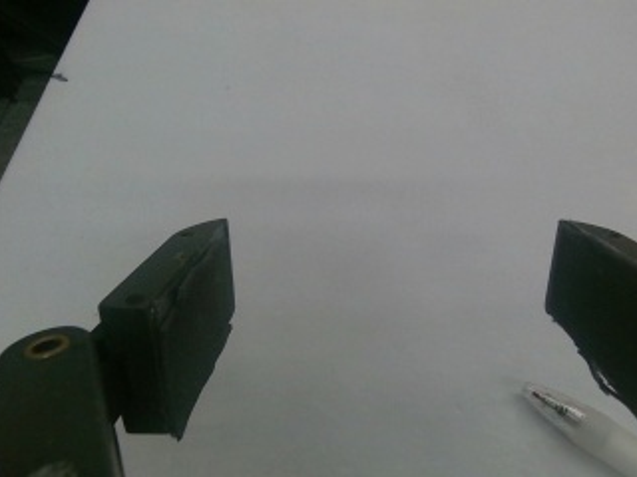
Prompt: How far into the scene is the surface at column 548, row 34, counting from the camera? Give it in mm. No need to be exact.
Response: 248

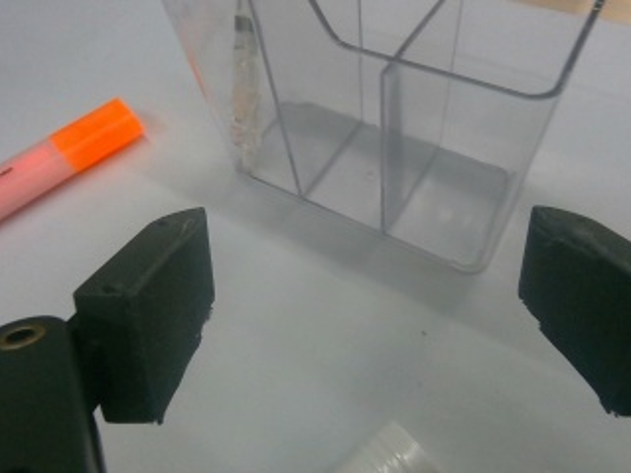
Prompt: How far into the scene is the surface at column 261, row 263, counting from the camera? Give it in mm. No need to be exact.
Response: 182

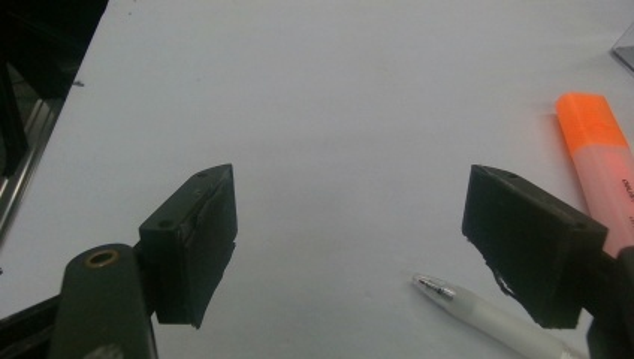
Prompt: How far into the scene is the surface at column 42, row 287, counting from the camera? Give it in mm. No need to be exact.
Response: 136

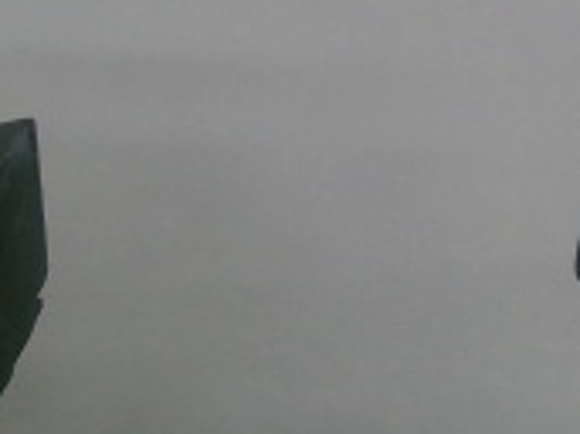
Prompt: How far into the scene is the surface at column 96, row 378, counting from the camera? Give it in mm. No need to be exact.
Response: 131

